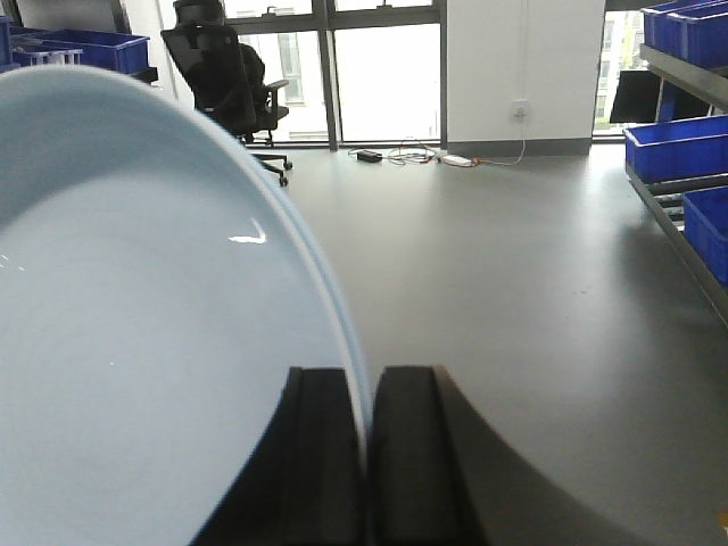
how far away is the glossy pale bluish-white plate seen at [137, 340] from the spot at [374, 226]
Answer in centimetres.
271.1 cm
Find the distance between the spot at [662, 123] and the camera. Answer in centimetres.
271.6 cm
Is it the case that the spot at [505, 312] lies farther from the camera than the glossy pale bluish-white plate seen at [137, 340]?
Yes
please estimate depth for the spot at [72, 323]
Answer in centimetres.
16.0 cm
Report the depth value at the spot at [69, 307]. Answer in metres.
0.160 m
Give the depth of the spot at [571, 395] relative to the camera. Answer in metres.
1.630 m
